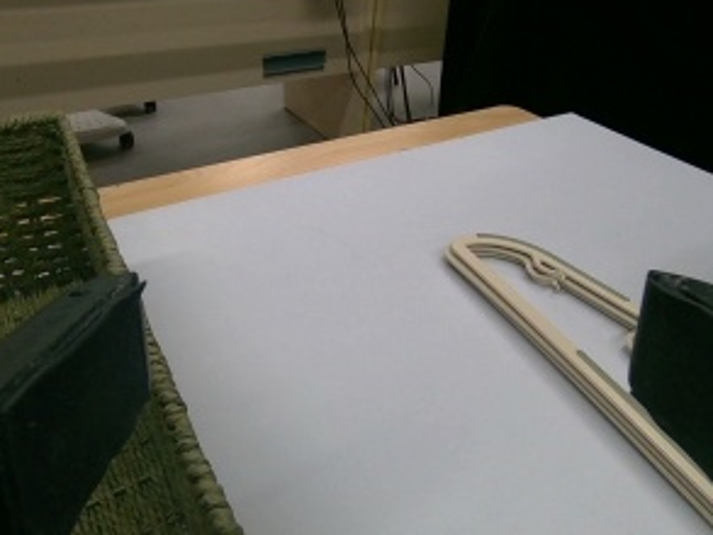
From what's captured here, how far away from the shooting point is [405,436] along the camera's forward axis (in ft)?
0.951

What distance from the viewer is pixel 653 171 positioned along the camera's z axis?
1.917 feet

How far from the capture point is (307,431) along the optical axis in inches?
11.27

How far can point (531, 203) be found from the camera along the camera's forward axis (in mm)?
511

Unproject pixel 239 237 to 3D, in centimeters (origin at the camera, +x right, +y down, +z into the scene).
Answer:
(-9.6, -2.5, 43.1)

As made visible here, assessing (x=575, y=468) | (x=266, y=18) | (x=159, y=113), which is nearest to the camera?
(x=575, y=468)

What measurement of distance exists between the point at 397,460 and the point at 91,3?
53.73 inches

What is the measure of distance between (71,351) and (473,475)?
24.7 centimetres

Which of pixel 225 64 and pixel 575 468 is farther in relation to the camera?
pixel 225 64

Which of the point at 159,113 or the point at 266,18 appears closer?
the point at 266,18

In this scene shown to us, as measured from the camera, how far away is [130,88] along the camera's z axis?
1377mm

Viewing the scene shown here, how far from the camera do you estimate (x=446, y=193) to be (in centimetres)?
51.3

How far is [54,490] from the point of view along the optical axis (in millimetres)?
64

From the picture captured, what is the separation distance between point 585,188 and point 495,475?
0.364 meters

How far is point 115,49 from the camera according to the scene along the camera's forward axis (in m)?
1.308

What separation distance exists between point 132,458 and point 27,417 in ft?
0.747

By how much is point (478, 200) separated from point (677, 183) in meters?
0.232

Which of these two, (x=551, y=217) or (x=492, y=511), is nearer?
(x=492, y=511)

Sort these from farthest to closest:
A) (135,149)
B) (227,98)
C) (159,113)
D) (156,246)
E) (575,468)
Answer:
(227,98) → (159,113) → (135,149) → (156,246) → (575,468)

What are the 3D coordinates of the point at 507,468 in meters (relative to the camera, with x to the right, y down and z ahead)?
(0.079, 0.105, 0.279)

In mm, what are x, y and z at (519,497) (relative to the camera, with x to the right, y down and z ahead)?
(81, 115, 267)

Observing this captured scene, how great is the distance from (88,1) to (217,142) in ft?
2.420

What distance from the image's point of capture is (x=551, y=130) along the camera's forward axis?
0.664 meters
